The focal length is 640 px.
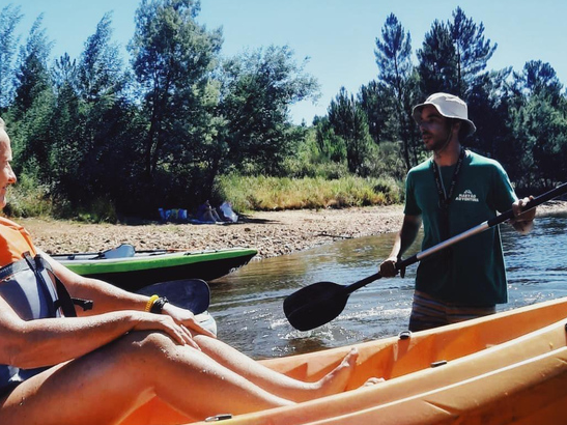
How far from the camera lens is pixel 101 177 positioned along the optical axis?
19.3 m

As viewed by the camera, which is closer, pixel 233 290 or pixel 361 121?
pixel 233 290

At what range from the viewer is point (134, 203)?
1934cm

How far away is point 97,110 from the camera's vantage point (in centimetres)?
1956

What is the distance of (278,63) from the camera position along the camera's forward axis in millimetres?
22949

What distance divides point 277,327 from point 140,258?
253 cm

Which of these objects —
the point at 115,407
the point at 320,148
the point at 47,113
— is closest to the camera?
the point at 115,407

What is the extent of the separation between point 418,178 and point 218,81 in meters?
18.7

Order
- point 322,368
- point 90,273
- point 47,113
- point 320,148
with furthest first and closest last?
point 320,148 > point 47,113 > point 90,273 > point 322,368

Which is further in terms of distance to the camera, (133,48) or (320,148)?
(320,148)

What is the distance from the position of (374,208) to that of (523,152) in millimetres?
16578

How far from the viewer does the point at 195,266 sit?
8975mm

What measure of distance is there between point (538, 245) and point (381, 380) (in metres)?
12.5

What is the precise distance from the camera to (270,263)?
12.5 m

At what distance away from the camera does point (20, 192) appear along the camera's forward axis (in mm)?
16491

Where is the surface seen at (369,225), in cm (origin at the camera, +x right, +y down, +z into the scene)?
(265, 40, 1953)

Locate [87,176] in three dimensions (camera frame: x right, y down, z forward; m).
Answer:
(-5.68, -1.04, 19.02)

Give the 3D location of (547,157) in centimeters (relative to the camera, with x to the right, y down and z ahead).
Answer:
(1679, -352, 3959)

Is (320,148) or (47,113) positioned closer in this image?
(47,113)

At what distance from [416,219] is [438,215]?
0.35 metres

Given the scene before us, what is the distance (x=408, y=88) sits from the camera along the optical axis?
3935cm

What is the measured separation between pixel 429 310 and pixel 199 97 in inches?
684

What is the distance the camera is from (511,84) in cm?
3894
